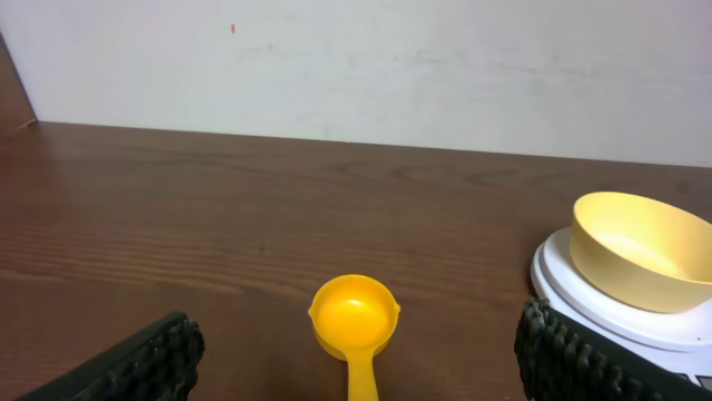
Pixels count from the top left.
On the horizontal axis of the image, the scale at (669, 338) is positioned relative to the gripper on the right.
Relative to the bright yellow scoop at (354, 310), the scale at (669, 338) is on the right in the image.
